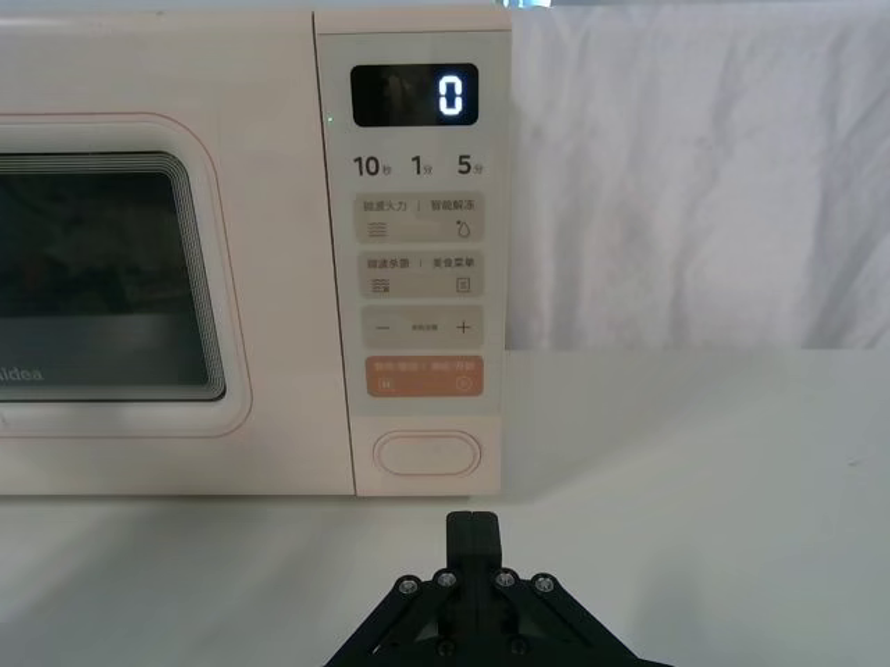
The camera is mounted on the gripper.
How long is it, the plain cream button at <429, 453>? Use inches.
around 2.2 in
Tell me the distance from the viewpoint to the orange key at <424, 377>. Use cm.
around 27.2 cm
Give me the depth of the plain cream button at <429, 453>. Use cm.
around 29.0 cm
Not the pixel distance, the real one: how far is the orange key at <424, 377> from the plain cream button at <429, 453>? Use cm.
around 4.5 cm
